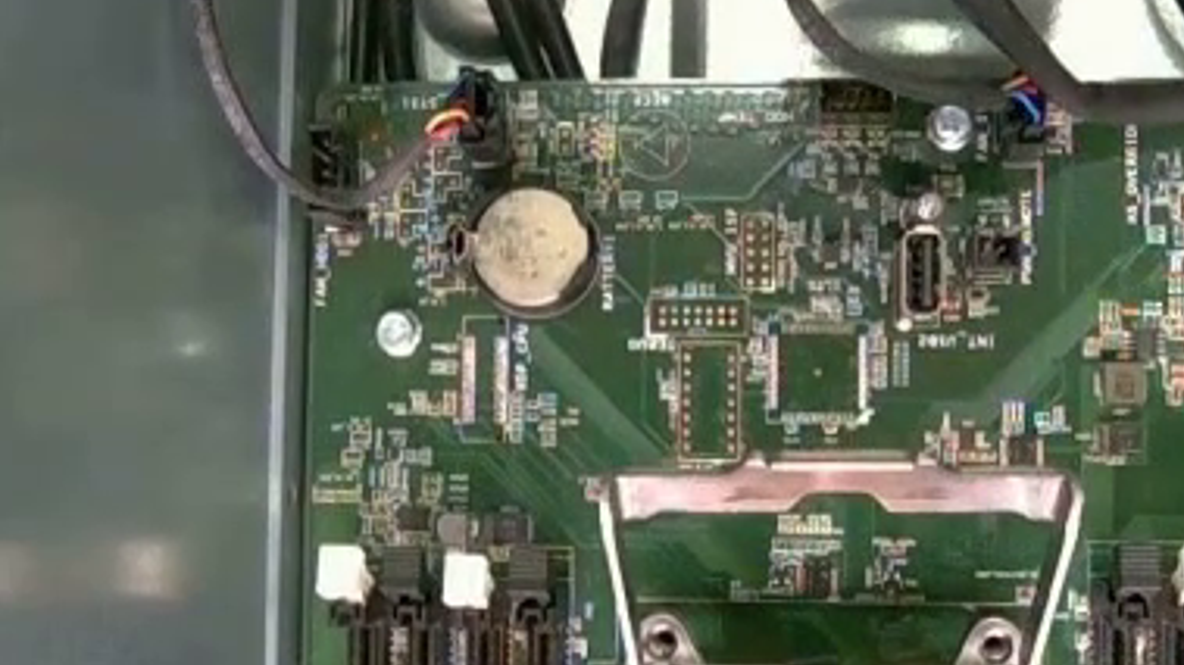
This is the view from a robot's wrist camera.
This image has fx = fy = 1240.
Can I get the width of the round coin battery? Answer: The round coin battery measures 0.023 metres across.
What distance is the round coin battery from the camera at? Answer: Along the camera's viewing axis, the round coin battery is 0.208 metres out.
